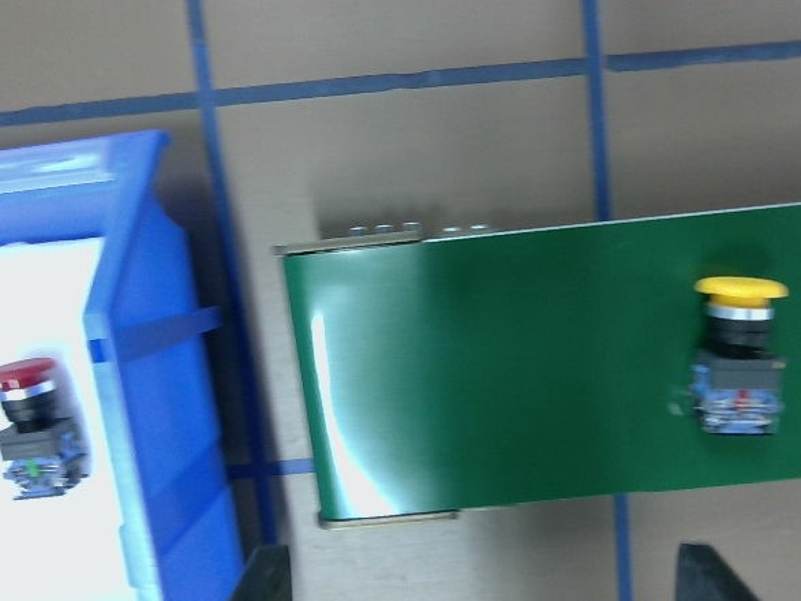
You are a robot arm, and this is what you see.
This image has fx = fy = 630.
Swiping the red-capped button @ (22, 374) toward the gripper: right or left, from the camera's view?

right

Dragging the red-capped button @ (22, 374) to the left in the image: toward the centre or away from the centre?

away from the centre

